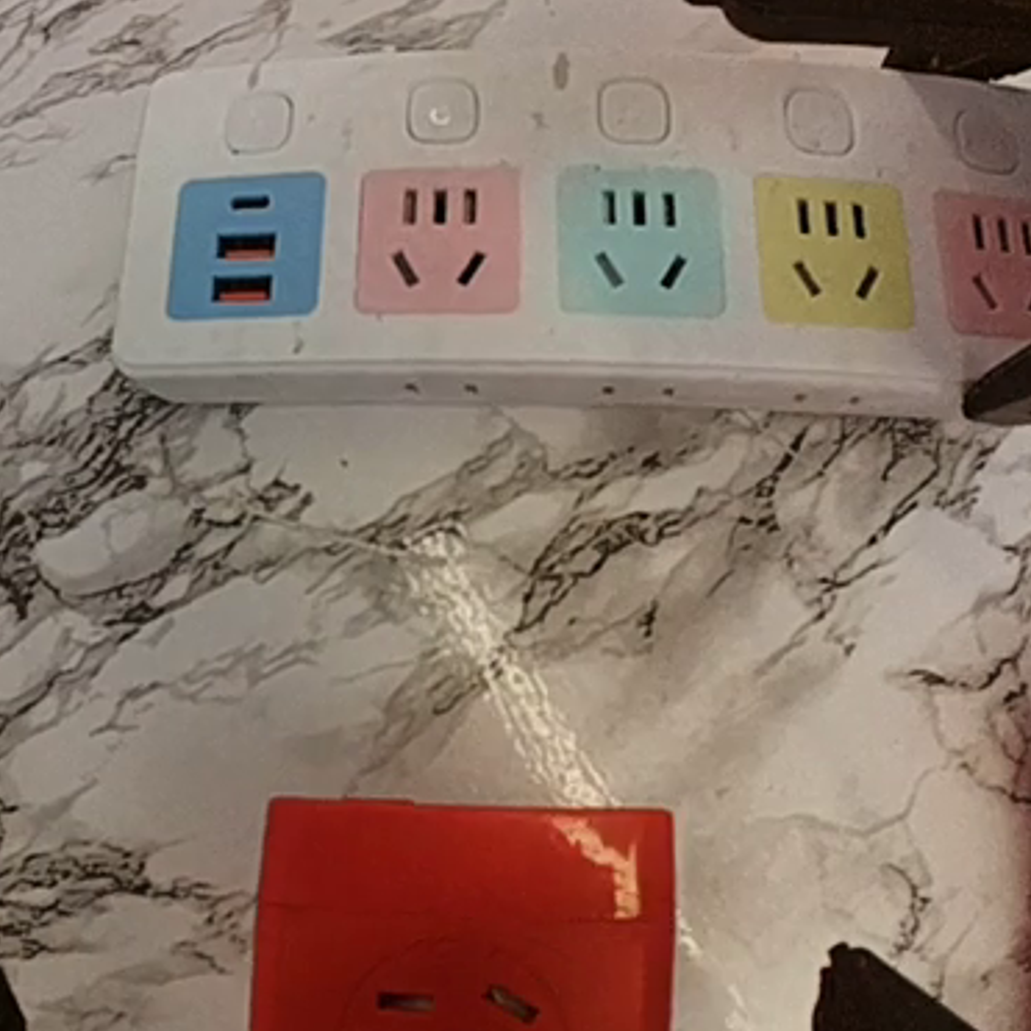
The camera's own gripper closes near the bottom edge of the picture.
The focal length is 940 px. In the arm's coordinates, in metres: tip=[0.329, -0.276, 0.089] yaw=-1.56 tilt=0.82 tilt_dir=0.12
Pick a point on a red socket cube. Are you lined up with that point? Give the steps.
Red socket cube: pixel (462, 965)
Going straight down, the gripper lands at: (440, 999)
Error right in the image ≈ 0.003 m
Error up in the image ≈ 0.004 m
Image right, in the arm's axes = (cos(yaw), sin(yaw)) = (cos(-1.56), sin(-1.56)) = (0.011, -1.000)
Image up, in the arm's axes = (-sin(yaw), cos(yaw)) = (1.000, 0.011)
Move = error right × image right + error up × image up = 0.003 × (0.011, -1.000) + 0.004 × (1.000, 0.011) = (0.004, -0.003) m
Target = tip + move = (0.329, -0.276) + (0.004, -0.003) = (0.333, -0.279) m
Distance to move = √(0.004² + (-0.003)²) = 0.005 m
Lined up (within 0.02 m)? 0.005 < 0.02, so yes
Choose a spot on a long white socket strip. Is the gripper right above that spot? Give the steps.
Long white socket strip: pixel (615, 362)
Going straight down, the gripper lands at: (440, 999)
Error right in the image ≈ 0.034 m
Error up in the image ≈ 0.114 m
Image right, in the arm's axes = (cos(yaw), sin(yaw)) = (cos(-1.56), sin(-1.56)) = (0.011, -1.000)
Image up, in the arm's axes = (-sin(yaw), cos(yaw)) = (1.000, 0.011)
Move = error right × image right + error up × image up = 0.034 × (0.011, -1.000) + 0.114 × (1.000, 0.011) = (0.114, -0.033) m
Target = tip + move = (0.329, -0.276) + (0.114, -0.033) = (0.443, -0.309) m
Distance to move = √(0.114² + (-0.033)²) = 0.119 m
Lined up (within 0.02 m)? 0.119 ≥ 0.02, so no
